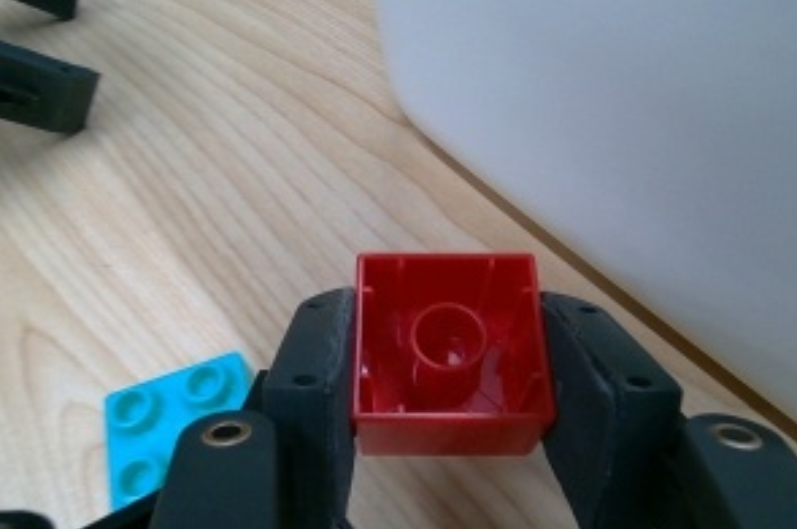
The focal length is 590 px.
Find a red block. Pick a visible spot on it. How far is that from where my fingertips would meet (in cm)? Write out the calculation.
Where the fingertips would meet: at (444, 355), depth: about 11.2 cm
Red block: at (452, 398), depth: about 10.4 cm
Ahead = object depth - fingertip depth = 10.4 - 11.2 = -0.8 cm
Right of the fingertips: about 0.1 cm
Down from the fingertips: about 0.7 cm
Distance = sqrt(ahead^2 + right^2 + down^2) = sqrt((-0.8)^2 + 0.1^2 + 0.7^2) = 1.1 cm
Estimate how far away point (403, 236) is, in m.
0.17
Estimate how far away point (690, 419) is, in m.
0.07
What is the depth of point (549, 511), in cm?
12.4
